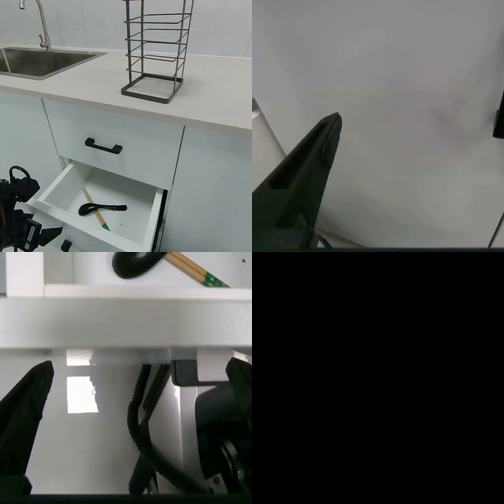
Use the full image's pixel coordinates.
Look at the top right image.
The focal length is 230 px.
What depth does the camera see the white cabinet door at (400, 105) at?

Approximately 24.9 centimeters

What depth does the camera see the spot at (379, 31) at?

Approximately 20.7 centimeters

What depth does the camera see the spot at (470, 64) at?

Approximately 18.5 centimeters

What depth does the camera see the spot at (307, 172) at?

Approximately 8.7 centimeters

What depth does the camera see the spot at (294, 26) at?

Approximately 25.0 centimeters

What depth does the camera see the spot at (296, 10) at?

Approximately 23.7 centimeters

